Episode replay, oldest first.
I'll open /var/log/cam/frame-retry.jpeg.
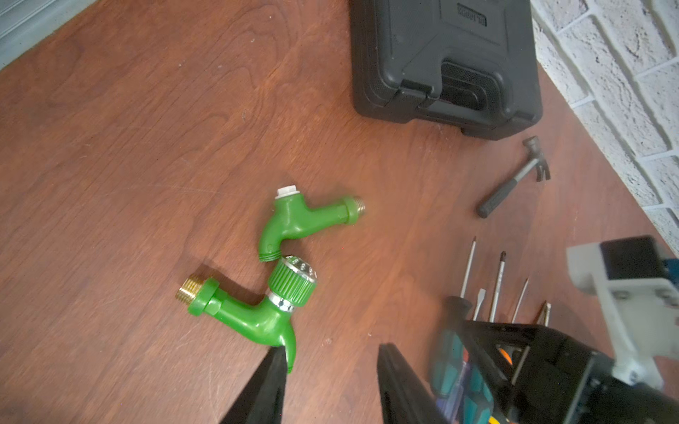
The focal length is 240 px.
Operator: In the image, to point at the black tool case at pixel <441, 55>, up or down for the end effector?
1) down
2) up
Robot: 2) up
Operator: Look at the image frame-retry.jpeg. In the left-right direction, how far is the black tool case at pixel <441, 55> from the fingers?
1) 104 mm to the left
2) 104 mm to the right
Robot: 2) 104 mm to the right
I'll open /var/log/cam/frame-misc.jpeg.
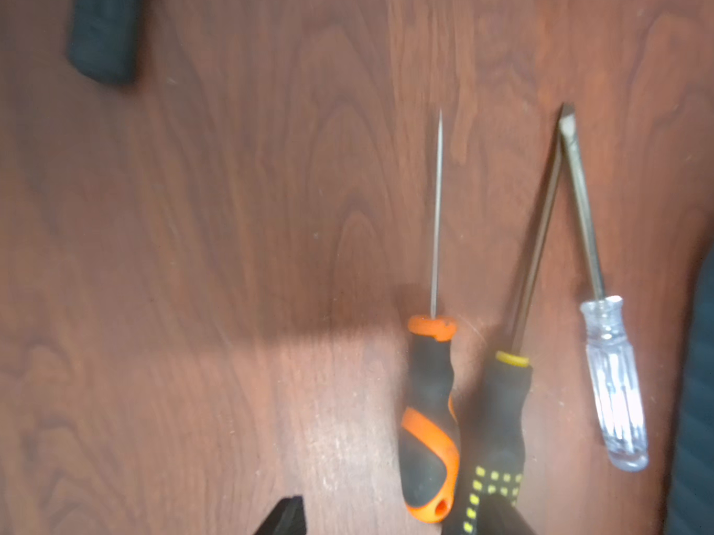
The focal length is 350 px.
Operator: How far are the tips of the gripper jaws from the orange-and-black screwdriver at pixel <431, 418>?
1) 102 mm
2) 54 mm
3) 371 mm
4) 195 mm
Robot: 2) 54 mm
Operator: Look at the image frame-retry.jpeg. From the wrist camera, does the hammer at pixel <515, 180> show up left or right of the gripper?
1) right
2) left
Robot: 1) right
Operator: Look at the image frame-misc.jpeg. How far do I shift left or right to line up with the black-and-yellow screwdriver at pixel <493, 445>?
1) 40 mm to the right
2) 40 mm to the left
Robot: 1) 40 mm to the right
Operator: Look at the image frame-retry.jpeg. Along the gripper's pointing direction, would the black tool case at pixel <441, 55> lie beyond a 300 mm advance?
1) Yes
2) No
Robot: 2) No
